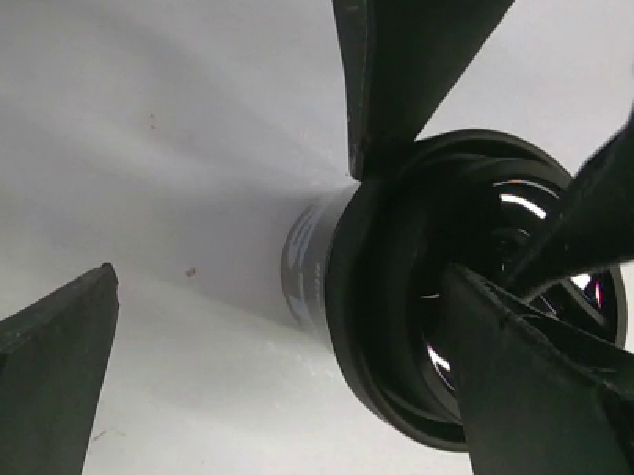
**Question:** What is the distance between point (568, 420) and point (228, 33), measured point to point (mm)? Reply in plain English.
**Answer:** Measured in 3D, the distance from point (568, 420) to point (228, 33) is 202 mm.

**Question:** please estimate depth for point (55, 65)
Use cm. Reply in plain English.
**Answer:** In camera coordinates, point (55, 65) has a depth of 21.9 cm.

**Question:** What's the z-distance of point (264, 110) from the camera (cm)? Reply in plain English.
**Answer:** The camera sees point (264, 110) at a depth of 24.8 cm.

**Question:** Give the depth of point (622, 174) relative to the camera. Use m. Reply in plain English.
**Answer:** Point (622, 174) has a depth from the camera of 0.091 m.

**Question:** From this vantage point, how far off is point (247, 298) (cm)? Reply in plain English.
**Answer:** From the lens, point (247, 298) is about 24.7 cm away.

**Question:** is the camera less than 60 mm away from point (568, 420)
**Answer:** no

